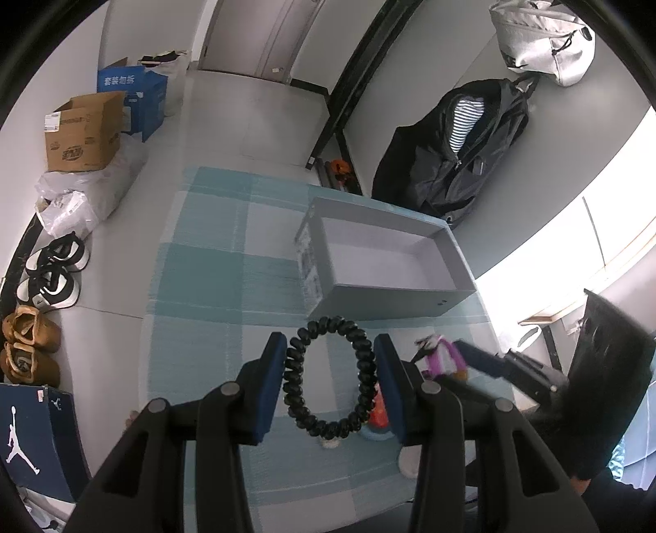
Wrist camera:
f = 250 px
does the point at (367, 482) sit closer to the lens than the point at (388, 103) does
yes
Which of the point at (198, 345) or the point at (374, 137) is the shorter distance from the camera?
the point at (198, 345)
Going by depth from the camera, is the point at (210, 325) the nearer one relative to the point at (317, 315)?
yes
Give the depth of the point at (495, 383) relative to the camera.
27.3 centimeters
